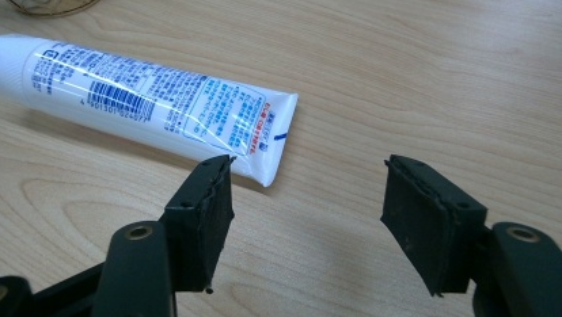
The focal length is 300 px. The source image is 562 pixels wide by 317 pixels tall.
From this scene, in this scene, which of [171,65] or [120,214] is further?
[171,65]

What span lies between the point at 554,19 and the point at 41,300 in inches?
13.69

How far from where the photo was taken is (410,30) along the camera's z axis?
0.728ft

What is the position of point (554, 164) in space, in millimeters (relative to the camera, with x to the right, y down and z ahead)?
(149, 3, 158)

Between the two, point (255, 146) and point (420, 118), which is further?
point (420, 118)

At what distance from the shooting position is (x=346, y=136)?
16.6 centimetres

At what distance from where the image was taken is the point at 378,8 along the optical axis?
0.777 feet

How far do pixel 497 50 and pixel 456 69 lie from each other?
0.043 m

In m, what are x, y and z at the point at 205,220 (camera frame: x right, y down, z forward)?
(-0.018, 0.015, 0.072)

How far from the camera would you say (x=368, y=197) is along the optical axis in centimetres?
14.6

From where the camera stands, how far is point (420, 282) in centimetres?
12.5

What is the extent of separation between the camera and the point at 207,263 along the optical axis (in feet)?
0.242

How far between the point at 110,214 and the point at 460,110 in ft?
0.663

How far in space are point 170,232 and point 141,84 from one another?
0.326 feet

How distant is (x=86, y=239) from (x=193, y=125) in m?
0.070

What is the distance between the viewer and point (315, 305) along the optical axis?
0.120 m

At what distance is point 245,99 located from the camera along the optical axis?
156mm

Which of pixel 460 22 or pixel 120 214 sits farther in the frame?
pixel 460 22

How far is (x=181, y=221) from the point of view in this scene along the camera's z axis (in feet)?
0.226

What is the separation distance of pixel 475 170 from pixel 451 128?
1.13 inches

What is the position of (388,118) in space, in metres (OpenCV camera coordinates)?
(0.064, -0.024, 0.174)

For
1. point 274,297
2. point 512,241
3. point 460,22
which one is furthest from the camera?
point 460,22

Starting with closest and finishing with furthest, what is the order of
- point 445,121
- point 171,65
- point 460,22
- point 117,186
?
1. point 117,186
2. point 445,121
3. point 171,65
4. point 460,22
